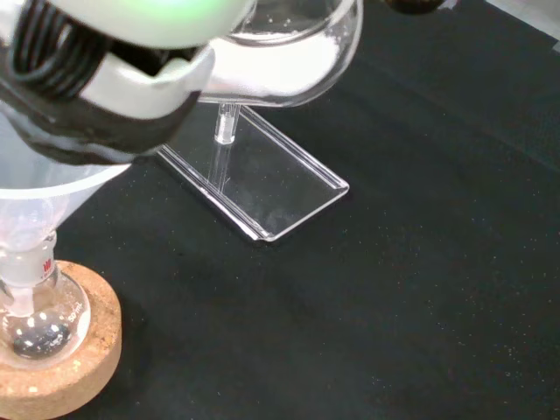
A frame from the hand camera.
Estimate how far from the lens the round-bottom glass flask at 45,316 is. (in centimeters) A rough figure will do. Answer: 25 centimetres
